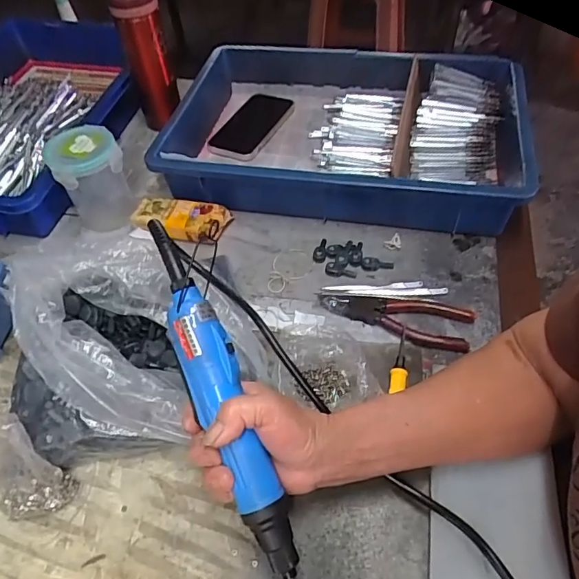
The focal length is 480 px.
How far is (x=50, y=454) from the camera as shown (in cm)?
38.7

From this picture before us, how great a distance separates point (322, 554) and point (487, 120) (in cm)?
48.8

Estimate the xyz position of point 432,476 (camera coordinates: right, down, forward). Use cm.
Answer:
(11.2, 14.7, 37.3)

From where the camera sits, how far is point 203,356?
1.113 ft

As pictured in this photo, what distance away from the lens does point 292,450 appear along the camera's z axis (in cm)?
32.6

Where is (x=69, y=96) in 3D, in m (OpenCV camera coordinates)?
(-0.290, -0.254, 0.628)

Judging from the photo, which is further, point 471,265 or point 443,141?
point 443,141

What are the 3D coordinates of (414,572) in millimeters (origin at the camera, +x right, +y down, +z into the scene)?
(90, 203, 342)

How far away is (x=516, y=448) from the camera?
354mm

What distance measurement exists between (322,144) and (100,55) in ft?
1.500

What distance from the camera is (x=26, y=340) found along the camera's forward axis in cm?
38.7

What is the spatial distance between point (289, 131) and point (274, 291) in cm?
26.3

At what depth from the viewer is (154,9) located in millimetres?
556

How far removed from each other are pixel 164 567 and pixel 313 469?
0.141 metres

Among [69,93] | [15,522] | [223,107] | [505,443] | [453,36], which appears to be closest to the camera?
[505,443]

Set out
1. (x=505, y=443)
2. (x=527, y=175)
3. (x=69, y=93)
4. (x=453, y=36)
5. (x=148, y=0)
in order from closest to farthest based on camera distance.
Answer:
1. (x=505, y=443)
2. (x=527, y=175)
3. (x=148, y=0)
4. (x=69, y=93)
5. (x=453, y=36)

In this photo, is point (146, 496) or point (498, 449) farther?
point (146, 496)

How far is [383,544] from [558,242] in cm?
107.5

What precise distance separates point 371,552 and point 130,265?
0.956ft

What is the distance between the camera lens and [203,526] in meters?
0.373

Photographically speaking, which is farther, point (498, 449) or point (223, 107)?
point (223, 107)

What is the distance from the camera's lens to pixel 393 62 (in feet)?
2.001

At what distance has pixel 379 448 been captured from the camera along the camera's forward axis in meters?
0.339
